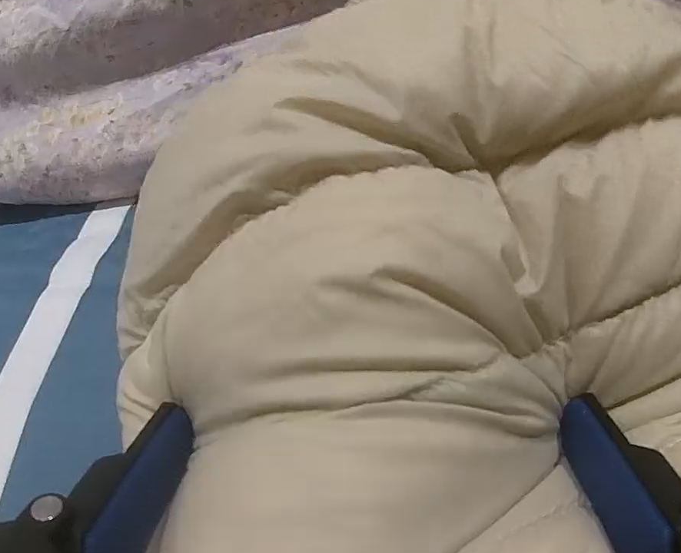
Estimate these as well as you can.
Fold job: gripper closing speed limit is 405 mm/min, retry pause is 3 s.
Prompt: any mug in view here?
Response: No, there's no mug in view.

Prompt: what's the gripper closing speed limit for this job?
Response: The gripper closing speed limit is 405 mm/min.

Prompt: In this photo, does the cream quilted puffer jacket near <457, 257> lie less than 15 cm from the point the shot was taken from?
Response: yes

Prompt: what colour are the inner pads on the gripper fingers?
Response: The inner pads are blue.

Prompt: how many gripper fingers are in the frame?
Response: There are two gripper fingers in the frame.

